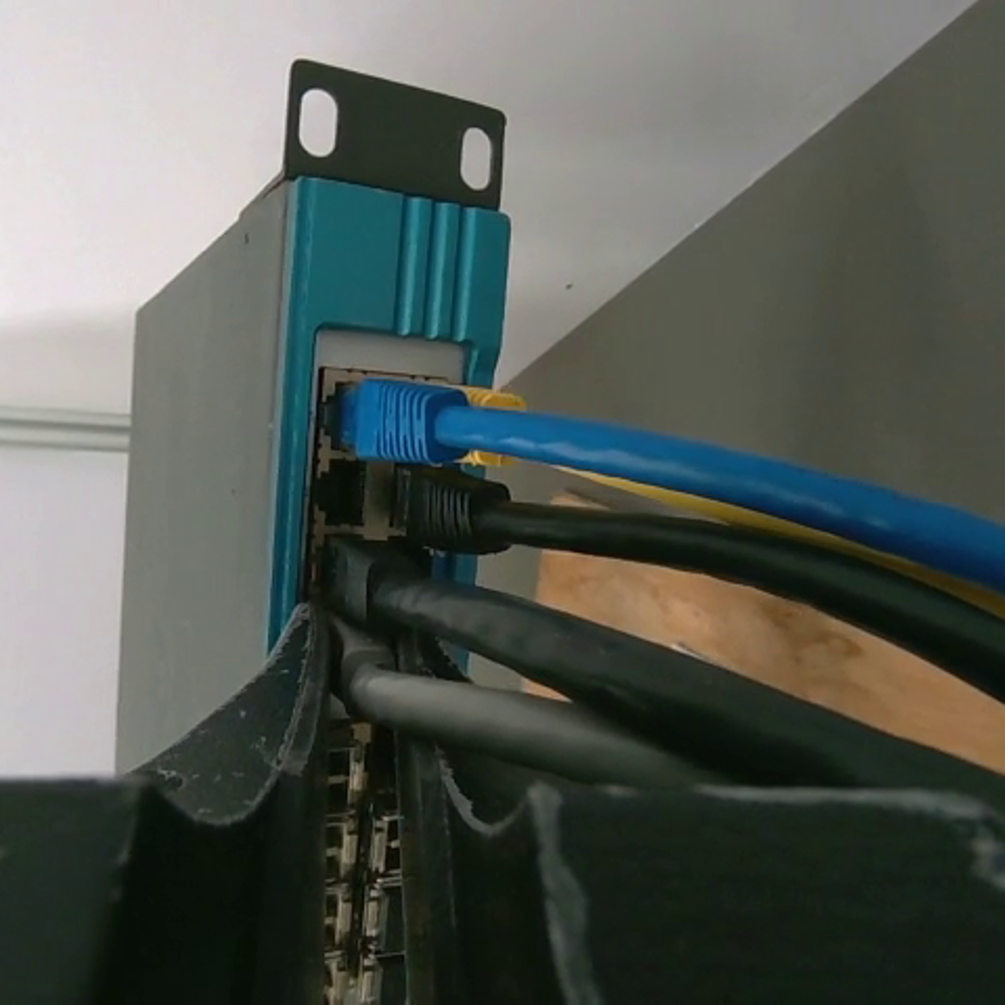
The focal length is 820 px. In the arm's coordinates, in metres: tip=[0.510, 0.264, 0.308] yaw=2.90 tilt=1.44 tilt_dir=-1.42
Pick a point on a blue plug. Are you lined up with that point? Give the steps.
Blue plug: pixel (403, 419)
Going straight down, the gripper lands: right of the image
Error right in the image ≈ 0.033 m (measured in the arm's xy plane; from this camera angle, the point appears left of the landing spot)
Error up in the image ≈ 0.027 m
Image right, in the arm's axes = (cos(yaw), sin(yaw)) = (cos(2.90), sin(2.90)) = (-0.971, 0.239)
Image up, in the arm's axes = (-sin(yaw), cos(yaw)) = (-0.239, -0.971)
Move = error right * image right + error up * image up = 0.033 * (-0.971, 0.239) + 0.027 * (-0.239, -0.971) = (-0.038, -0.018) m
Goal = tip + move = (0.510, 0.264) + (-0.038, -0.018) = (0.472, 0.246) m
Length of the move = sqrt((-0.038)^2 + (-0.018)^2) = 0.042 m
Lined up (within 0.02 m)? 0.042 >= 0.02, so no
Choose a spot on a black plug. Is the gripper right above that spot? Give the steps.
Black plug: pixel (444, 509)
Going straight down, the gripper lands: right of the image
Error right in the image ≈ 0.026 m (measured in the arm's xy plane; from this camera angle, the point appears left of the landing spot)
Error up in the image ≈ 0.015 m
Image right, in the arm's axes = (cos(yaw), sin(yaw)) = (cos(2.90), sin(2.90)) = (-0.971, 0.239)
Image up, in the arm's axes = (-sin(yaw), cos(yaw)) = (-0.239, -0.971)
Move = error right * image right + error up * image up = 0.026 * (-0.971, 0.239) + 0.015 * (-0.239, -0.971) = (-0.029, -0.008) m
Goal = tip + move = (0.510, 0.264) + (-0.029, -0.008) = (0.481, 0.256) m
Length of the move = sqrt((-0.029)^2 + (-0.008)^2) = 0.030 m
Lined up (within 0.02 m)? 0.030 >= 0.02, so no
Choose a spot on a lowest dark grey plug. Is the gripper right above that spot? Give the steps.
Lowest dark grey plug: pixel (375, 639)
Going straight down, the gripper lands: right of the image
Error right in the image ≈ 0.021 m (measured in the arm's xy plane; from this camera angle, the point appears left of the landing spot)
Error up in the image ≈ -0.006 m
Image right, in the arm's axes = (cos(yaw), sin(yaw)) = (cos(2.90), sin(2.90)) = (-0.971, 0.239)
Image up, in the arm's axes = (-sin(yaw), cos(yaw)) = (-0.239, -0.971)
Move = error right * image right + error up * image up = 0.021 * (-0.971, 0.239) + (-0.006) * (-0.239, -0.971) = (-0.019, 0.011) m
Goal = tip + move = (0.510, 0.264) + (-0.019, 0.011) = (0.491, 0.275) m
Length of the move = sqrt((-0.019)^2 + 0.011^2) = 0.022 m
Lined up (within 0.02 m)? 0.022 >= 0.02, so no
